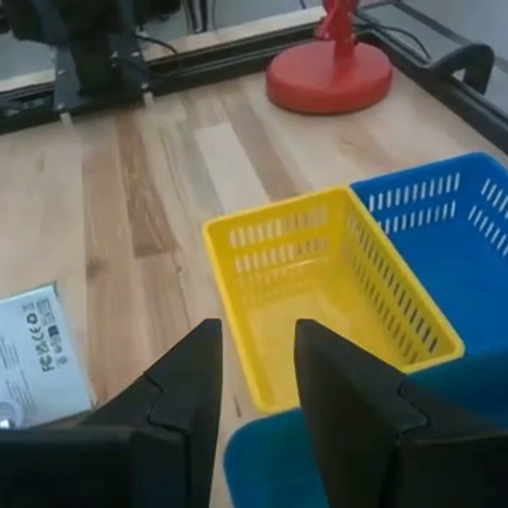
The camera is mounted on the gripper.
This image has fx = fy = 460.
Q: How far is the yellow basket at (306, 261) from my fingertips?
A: 26.1 centimetres, roughly.
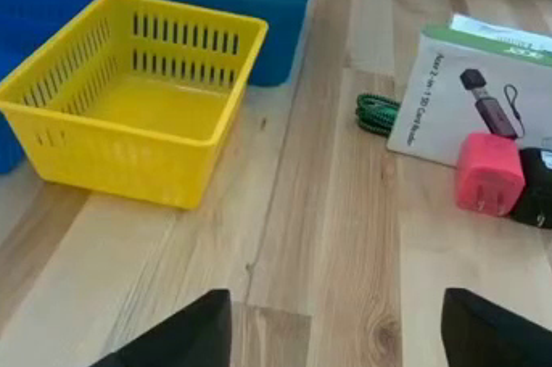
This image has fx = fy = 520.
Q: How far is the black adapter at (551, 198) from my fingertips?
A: 23.5 centimetres, roughly.
